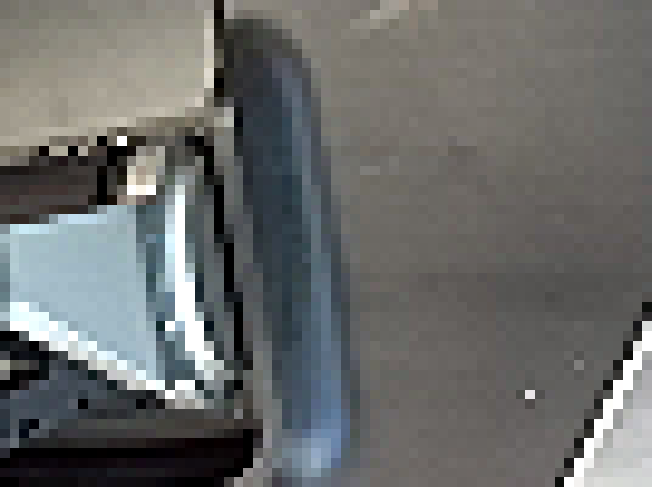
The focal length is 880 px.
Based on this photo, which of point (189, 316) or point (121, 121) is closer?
point (189, 316)

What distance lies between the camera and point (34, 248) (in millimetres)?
275

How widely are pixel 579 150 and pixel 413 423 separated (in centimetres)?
13.4

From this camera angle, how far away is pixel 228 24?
1.377ft

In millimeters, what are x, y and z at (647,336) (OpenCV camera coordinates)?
(123, 36, 384)

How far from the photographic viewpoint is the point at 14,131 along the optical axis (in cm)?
49.4

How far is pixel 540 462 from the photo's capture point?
390 mm

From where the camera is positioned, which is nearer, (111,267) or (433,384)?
(111,267)

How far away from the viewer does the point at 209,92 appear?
18.08 inches

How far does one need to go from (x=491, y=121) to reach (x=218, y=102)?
0.117m

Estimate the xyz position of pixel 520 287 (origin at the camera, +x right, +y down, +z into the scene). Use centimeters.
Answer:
(7.8, 1.8, 39.2)

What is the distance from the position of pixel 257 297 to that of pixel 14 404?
134mm

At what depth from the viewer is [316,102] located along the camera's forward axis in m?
0.408

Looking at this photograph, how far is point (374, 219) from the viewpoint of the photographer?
40.2 centimetres

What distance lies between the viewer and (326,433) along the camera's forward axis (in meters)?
0.398

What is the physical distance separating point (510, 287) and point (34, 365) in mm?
203

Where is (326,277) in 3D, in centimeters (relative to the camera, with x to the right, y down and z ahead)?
(-0.1, 1.5, 39.8)

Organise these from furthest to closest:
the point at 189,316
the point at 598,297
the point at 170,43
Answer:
the point at 170,43 → the point at 598,297 → the point at 189,316

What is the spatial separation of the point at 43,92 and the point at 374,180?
0.213 metres

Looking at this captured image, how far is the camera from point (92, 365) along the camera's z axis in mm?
306

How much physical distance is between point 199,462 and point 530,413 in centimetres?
14.8

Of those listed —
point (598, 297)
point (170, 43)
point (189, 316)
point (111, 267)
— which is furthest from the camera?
point (170, 43)
